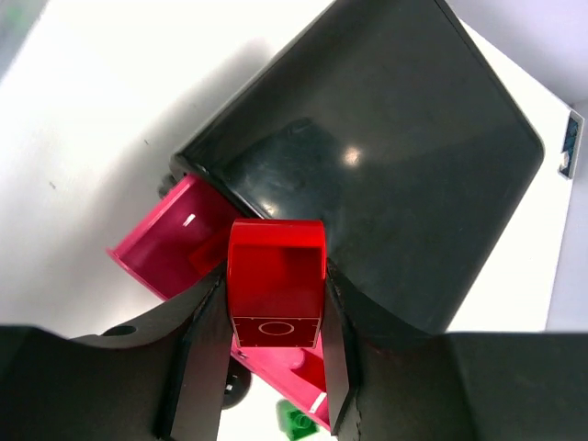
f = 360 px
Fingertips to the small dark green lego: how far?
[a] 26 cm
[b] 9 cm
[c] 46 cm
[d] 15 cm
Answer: [a] 26 cm
